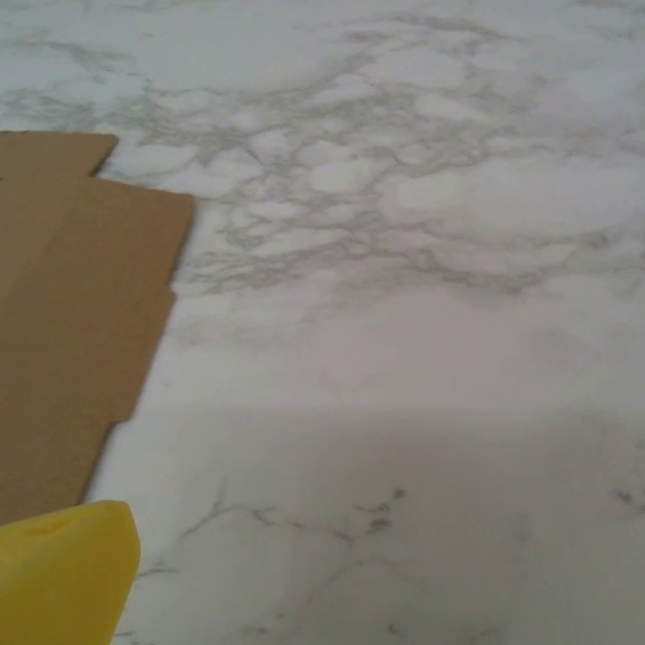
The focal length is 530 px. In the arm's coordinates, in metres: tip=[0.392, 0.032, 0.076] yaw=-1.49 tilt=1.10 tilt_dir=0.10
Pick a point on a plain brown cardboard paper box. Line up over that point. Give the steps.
Plain brown cardboard paper box: at (71, 251)
Where the gripper would land: (404, 602)
Error right in the picture ≈ -0.138 m
Error up in the picture ≈ 0.131 m
Picture right, in the arm's axes = (cos(yaw), sin(yaw)) = (cos(-1.49), sin(-1.49)) = (0.081, -0.997)
Picture up, in the arm's axes = (-sin(yaw), cos(yaw)) = (0.997, 0.081)
Move = error right * picture right + error up * picture up = -0.138 * (0.081, -0.997) + 0.131 * (0.997, 0.081) = (0.119, 0.148) m
Goal = tip + move = (0.392, 0.032) + (0.119, 0.148) = (0.511, 0.180) m
Distance to move = sqrt(0.119^2 + 0.148^2) = 0.190 m
Lined up before moving (within 0.02 m)? 0.190 >= 0.02, so no
